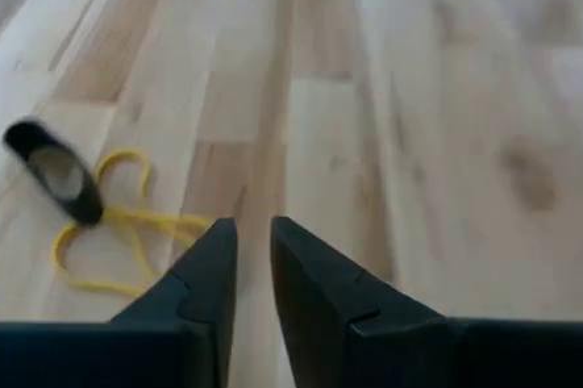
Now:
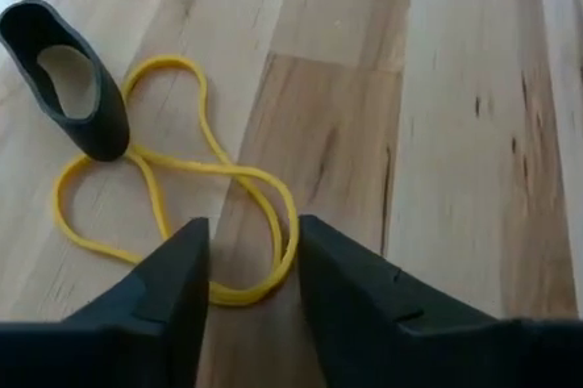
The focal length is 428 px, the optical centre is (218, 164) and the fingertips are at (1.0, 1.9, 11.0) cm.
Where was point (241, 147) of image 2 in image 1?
[181, 210]
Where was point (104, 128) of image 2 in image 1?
[90, 199]
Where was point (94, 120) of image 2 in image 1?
[81, 195]
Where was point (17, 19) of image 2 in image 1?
[17, 131]
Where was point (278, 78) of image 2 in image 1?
[202, 158]
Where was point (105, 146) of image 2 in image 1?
[90, 213]
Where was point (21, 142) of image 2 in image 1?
[23, 219]
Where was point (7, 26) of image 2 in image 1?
[11, 137]
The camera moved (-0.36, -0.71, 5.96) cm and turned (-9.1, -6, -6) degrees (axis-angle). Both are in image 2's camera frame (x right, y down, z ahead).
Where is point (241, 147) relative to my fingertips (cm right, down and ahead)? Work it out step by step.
Same point in image 1: (181, 210)
Lens distortion: small
With the camera's turn undone = (181, 210) rotated by (9.1, 6, 6) degrees = (225, 140)
Disparity in x = 225 - 241 = -16 px
Pixels from centre = 225 - 218 = 7 px
Depth = (focal length · move right - pixels from centre · move ahead) / disparity = (428 · (-0.36) - 7 · 5.96) / (-16) = (-154.08 - 41.72) / (-16) = -195.8 / (-16) = 12.2 cm
Right of the camera = (x - centre x) · depth / focal length = (241 - 218) · 12.2 / 428 = 0.7 cm
Down from the camera = (y - centre y) · depth / focal length = (147 - 164) · 12.2 / 428 = -0.5 cm
Offset = (right, down, depth) - fingertips = (0.7, -0.5, 12.2) - (1.0, 1.9, 11.0) = (-0.3, -2.4, 1.2) cm
Is that point where the fingertips would close? no
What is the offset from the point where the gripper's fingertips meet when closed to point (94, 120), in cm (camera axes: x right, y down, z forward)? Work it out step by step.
Same point in image 1: (81, 195)
Lens distortion: small
With the camera's turn undone = (81, 195) rotated by (9.1, 6, 6) degrees = (130, 115)
Disparity in x = 130 - 94 = 36 px
Pixels from centre = 130 - 218 = -88 px
Depth = (focal length · move right - pixels from centre · move ahead) / disparity = (428 · (-0.36) - (-88) · 5.96) / 36 = (-154.08 - (-524.48)) / 36 = 370.4 / 36 = 10.3 cm
Right of the camera = (x - centre x) · depth / focal length = (94 - 218) · 10.3 / 428 = -3.0 cm
Down from the camera = (y - centre y) · depth / focal length = (120 - 164) · 10.3 / 428 = -1.1 cm
Offset = (right, down, depth) - fingertips = (-3.0, -1.1, 10.3) - (1.0, 1.9, 11.0) = (-4.0, -3.0, -0.7) cm
Is that point where the fingertips would close? no
